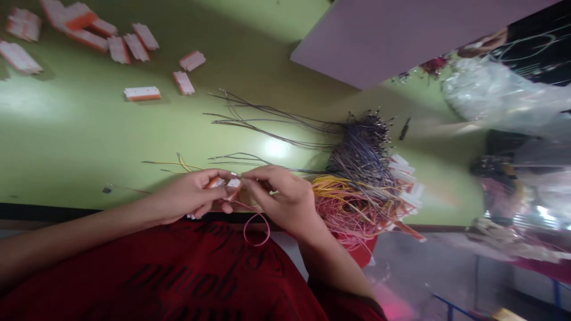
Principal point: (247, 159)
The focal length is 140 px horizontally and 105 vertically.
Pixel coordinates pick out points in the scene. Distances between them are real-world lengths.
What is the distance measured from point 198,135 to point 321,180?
10.21 inches

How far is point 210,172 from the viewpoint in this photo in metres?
0.21

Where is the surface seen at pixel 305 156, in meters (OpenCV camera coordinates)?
(0.129, -0.010, 0.311)

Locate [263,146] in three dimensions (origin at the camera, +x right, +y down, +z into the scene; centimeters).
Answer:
(3.4, -3.5, 28.2)

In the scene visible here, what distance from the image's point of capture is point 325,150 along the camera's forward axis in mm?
333

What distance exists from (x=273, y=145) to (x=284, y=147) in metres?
0.03

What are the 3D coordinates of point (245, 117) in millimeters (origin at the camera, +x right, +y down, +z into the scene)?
(-3, -108, 276)

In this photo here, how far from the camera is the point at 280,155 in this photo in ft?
0.96

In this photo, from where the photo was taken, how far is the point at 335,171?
0.28 meters

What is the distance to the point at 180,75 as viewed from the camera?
235 mm

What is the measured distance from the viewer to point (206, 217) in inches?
8.57

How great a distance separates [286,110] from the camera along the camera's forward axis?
14.14 inches

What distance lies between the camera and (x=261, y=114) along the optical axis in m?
0.29

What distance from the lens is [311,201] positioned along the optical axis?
5.71 inches
